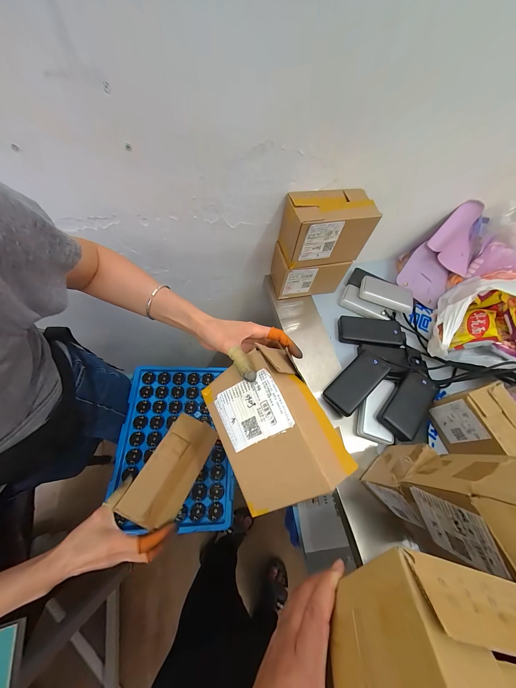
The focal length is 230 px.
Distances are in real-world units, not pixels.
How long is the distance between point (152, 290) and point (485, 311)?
754 mm

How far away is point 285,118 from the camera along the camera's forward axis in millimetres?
324

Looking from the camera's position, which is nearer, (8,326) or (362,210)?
(8,326)

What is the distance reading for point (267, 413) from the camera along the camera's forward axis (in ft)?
0.919

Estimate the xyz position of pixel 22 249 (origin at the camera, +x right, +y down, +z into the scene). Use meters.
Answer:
(-0.183, -0.073, 0.175)

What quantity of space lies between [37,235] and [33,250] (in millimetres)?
14

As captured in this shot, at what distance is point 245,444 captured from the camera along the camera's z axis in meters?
0.292

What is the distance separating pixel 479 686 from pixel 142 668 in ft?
4.301

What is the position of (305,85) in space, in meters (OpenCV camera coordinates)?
(0.050, -0.277, 0.241)

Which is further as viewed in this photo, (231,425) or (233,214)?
(233,214)

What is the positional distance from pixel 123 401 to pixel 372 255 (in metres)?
0.854

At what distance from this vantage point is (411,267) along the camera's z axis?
2.201 feet

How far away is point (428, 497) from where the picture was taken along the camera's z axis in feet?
0.995

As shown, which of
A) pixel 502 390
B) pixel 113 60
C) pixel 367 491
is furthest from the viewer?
pixel 367 491

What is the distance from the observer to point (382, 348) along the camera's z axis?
0.583 meters

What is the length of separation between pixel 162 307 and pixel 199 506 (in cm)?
45.3

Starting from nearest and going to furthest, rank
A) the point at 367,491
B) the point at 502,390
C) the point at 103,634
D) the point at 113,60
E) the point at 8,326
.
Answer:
1. the point at 8,326
2. the point at 113,60
3. the point at 502,390
4. the point at 367,491
5. the point at 103,634

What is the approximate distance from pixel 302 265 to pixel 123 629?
149.1 cm

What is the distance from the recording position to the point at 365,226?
47.4 cm

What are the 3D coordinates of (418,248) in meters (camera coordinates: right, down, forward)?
(0.467, -0.279, 0.657)

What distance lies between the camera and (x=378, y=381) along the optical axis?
504 mm

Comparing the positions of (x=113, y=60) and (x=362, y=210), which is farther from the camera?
(x=362, y=210)

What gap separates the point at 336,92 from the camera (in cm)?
25.6
